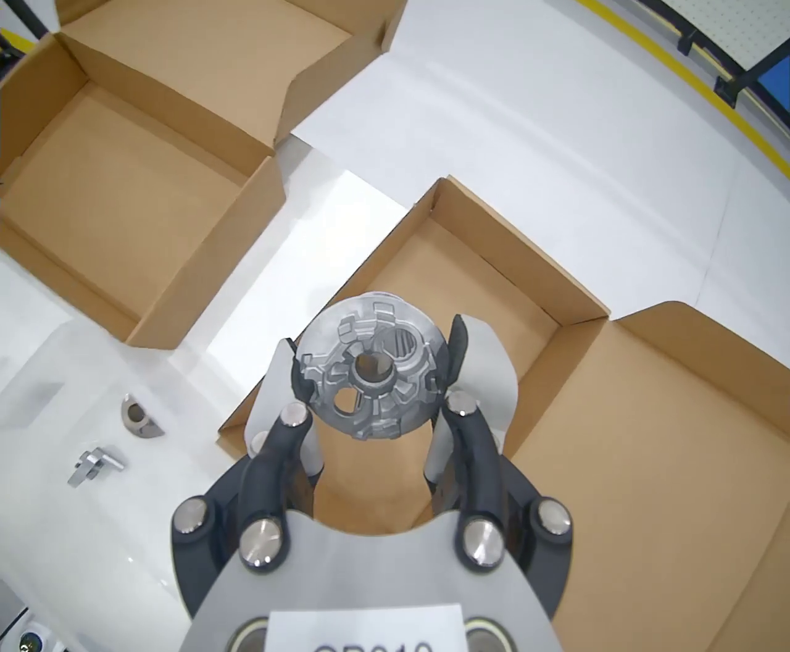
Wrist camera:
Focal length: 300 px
Can I get the width of the round metal hub at [371, 345] (cm)? No need to be exact. Leave out the unit.
5
How far is the box at [654, 422] from where the picture was taken (cm)? No need to be exact. Leave out the unit.
25
In this picture, how far from the camera is the small silver bolt at [190, 515] (cm)? No need to be exact. Leave out the unit.
7
